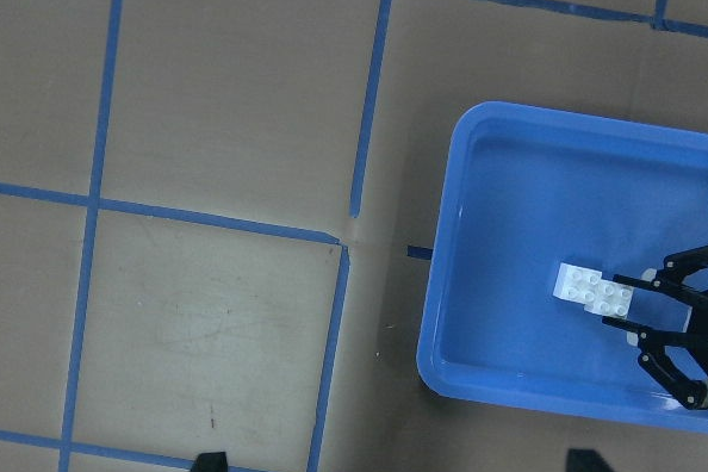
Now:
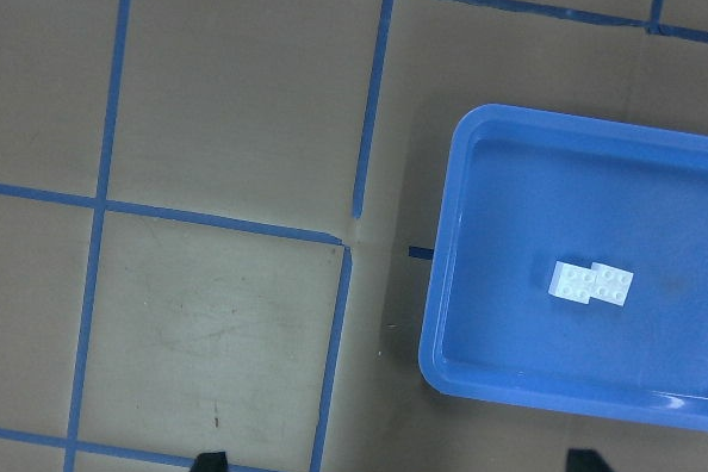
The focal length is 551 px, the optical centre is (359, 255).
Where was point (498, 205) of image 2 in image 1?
[499, 204]
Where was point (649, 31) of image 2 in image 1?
[653, 27]
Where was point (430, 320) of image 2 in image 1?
[429, 321]
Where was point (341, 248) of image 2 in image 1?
[339, 248]
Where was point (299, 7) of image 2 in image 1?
[296, 1]
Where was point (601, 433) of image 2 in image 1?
[601, 435]
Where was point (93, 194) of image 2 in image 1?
[86, 193]
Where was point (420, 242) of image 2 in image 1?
[419, 242]
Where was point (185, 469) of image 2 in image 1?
[182, 469]
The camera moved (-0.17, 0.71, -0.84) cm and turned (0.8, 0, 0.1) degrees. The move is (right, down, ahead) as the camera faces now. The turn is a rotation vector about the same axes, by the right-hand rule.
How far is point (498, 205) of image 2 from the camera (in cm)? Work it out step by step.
Same point in image 1: (499, 204)
Lens distortion: small
Corrected for the turn = (499, 204) rotated by (-0.8, 0, -0.1) degrees = (499, 212)
Disparity in y = 212 - 205 = 7 px, too small to triangulate
Depth by eye ≈ 52.1 cm
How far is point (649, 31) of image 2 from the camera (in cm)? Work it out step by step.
Same point in image 1: (653, 27)
Lens distortion: small
Corrected for the turn = (653, 27) rotated by (-0.8, 0, -0.1) degrees = (651, 35)
Disparity in y = 35 - 31 = 4 px, too small to triangulate
Depth by eye ≈ 50.9 cm
